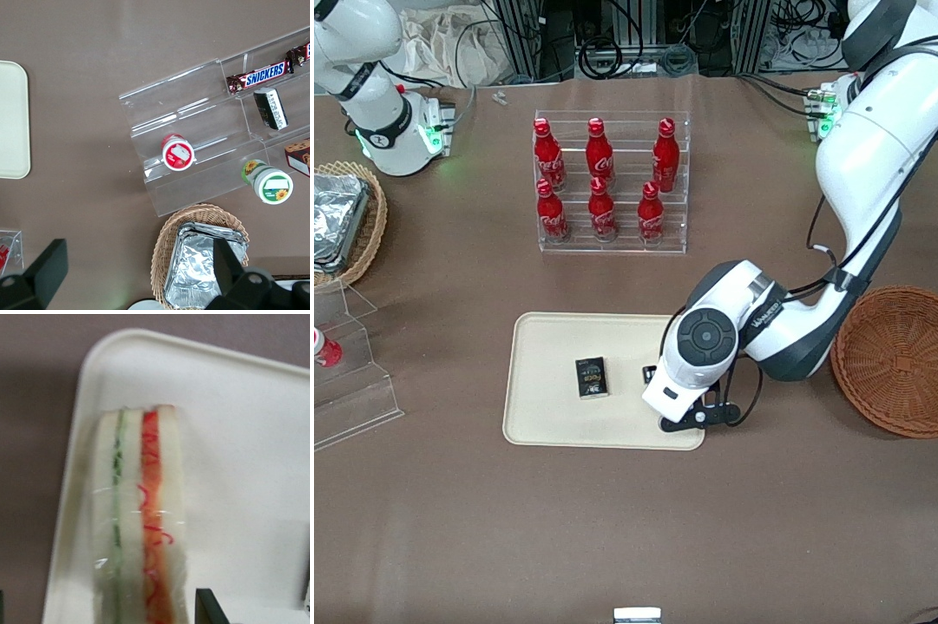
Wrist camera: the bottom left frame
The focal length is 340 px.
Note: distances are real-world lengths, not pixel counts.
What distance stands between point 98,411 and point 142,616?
0.427 ft

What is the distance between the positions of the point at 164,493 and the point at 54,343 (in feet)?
0.393

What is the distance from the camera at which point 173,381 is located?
8.69 inches

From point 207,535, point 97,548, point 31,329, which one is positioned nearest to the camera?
point 97,548

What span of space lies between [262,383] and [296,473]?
0.070 metres

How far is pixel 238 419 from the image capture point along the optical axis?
9.04 inches

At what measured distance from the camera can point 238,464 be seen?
239mm

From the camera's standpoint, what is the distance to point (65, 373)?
216 mm

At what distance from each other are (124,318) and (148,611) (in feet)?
0.559

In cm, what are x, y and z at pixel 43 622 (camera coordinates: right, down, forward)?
(-8.8, 12.2, 26.4)

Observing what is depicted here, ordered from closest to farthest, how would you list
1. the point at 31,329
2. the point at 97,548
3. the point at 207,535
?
1. the point at 97,548
2. the point at 31,329
3. the point at 207,535

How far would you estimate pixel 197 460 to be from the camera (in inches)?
9.30

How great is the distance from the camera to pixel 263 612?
27.4cm

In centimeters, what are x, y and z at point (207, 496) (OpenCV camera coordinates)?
(3.7, 2.0, 24.4)

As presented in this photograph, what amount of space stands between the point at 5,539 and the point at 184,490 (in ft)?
0.450

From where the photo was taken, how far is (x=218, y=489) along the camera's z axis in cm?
24.3

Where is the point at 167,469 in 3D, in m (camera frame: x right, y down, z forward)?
(0.007, 0.000, 0.188)

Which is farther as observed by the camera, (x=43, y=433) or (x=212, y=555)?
(x=212, y=555)

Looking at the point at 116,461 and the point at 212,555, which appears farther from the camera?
the point at 212,555

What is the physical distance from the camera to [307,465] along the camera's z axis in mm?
241

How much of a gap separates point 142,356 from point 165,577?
13.6 cm

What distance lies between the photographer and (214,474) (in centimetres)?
24.0

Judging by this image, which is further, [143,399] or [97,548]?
[143,399]
